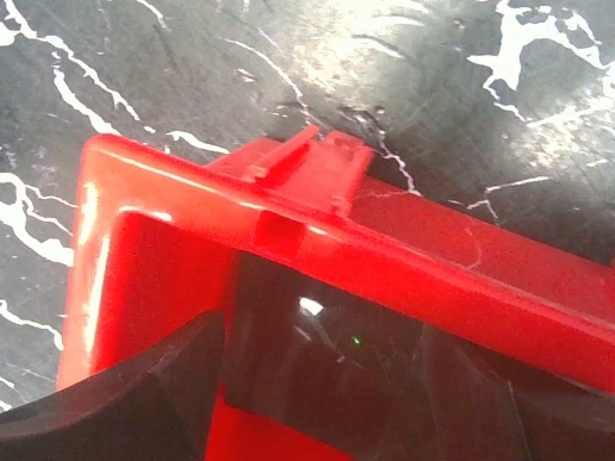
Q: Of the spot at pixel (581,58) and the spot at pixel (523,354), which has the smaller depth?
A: the spot at pixel (523,354)
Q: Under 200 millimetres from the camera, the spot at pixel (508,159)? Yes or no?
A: yes
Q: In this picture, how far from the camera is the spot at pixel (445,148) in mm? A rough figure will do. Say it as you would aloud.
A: one hundred forty-nine millimetres
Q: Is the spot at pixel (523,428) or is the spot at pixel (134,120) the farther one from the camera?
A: the spot at pixel (134,120)
